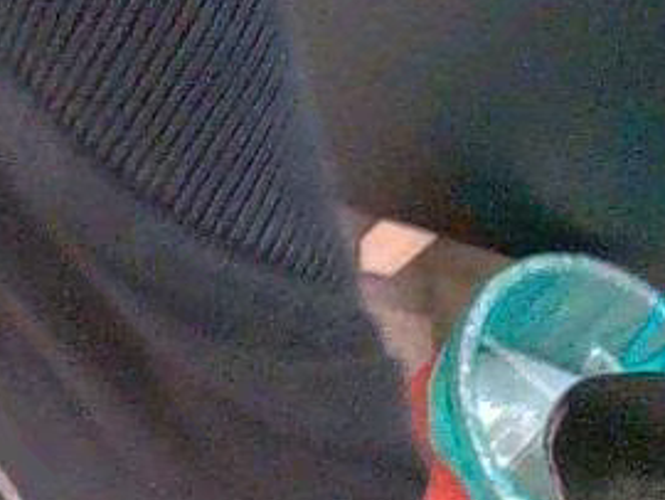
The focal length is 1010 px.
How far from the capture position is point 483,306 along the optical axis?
0.806m

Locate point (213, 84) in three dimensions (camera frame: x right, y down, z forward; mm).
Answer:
(-10, -13, 81)

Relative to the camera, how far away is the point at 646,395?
9.9 cm

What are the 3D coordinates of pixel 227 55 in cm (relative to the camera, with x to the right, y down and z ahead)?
(-0.8, -1.5, 8.1)

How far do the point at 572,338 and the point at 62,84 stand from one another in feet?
2.899

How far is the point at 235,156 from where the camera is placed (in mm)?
84

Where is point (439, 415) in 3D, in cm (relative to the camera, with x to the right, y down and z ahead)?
(8.0, 12.5, 77.4)

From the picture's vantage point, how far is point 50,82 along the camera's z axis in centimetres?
8.1

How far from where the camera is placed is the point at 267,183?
0.281 ft

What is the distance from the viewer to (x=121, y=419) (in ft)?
0.391

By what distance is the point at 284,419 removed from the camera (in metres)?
0.097

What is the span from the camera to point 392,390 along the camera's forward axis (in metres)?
0.100

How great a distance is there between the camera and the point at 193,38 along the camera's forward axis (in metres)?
0.080
